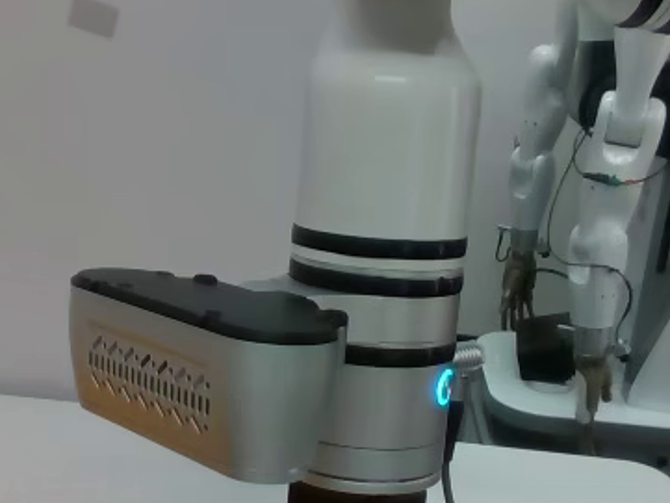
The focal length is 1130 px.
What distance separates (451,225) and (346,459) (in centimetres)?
7.9

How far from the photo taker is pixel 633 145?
1.791m

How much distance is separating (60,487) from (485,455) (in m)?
0.275

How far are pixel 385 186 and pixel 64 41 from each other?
0.427 meters

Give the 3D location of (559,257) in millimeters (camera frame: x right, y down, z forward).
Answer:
(443, 13, 2274)

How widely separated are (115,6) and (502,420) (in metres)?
1.449

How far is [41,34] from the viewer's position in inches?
28.00

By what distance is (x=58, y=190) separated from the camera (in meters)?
0.738

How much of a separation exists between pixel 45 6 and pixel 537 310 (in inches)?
70.89

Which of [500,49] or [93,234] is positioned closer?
[93,234]

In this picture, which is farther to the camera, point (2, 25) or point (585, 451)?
point (585, 451)

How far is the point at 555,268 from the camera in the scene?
232.0 cm

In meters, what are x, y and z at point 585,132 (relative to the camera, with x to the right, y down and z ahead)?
(0.415, -0.196, 1.934)

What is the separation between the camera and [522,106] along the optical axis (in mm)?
2332

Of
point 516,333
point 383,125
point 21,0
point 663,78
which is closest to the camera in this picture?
point 383,125

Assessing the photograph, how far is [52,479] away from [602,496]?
33.6 cm

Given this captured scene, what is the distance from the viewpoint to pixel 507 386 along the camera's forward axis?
2.073m

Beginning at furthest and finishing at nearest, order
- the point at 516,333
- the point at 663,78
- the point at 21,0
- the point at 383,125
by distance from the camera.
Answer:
1. the point at 516,333
2. the point at 663,78
3. the point at 21,0
4. the point at 383,125

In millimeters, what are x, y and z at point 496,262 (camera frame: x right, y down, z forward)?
(359, 26, 2552)

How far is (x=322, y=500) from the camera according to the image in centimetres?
35.2

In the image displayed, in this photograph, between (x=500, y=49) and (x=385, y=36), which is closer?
(x=385, y=36)

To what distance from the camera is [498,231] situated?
2.494 metres

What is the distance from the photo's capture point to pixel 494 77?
8.099 feet
